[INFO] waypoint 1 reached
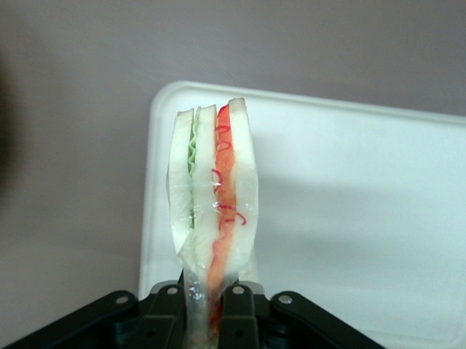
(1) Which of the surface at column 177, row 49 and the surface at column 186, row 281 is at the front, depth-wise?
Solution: The surface at column 186, row 281 is nearer the lens.
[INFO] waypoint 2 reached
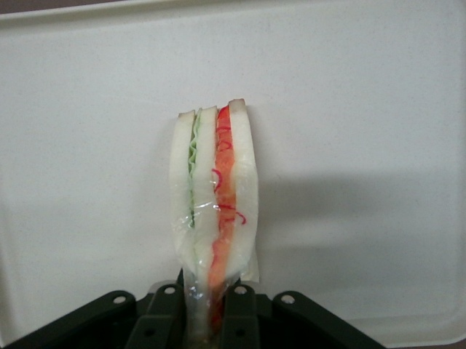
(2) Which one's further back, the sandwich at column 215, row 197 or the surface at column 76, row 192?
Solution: The surface at column 76, row 192 is farther.
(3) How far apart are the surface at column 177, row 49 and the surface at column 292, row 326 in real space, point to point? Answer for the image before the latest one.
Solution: ~10.5in
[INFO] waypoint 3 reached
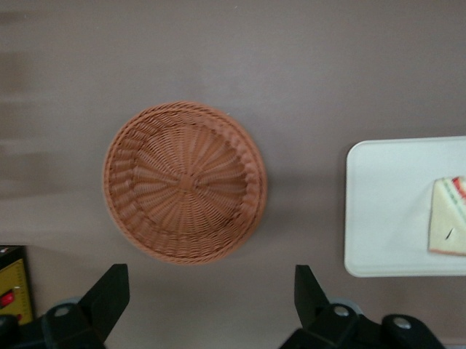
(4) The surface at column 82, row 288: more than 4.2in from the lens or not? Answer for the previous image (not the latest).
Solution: Yes
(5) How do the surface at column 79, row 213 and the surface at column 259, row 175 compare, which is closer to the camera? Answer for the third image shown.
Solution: The surface at column 259, row 175, I think.
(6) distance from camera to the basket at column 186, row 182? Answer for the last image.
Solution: 21.1in.
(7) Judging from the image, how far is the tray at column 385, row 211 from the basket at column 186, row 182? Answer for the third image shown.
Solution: roughly 15.0in
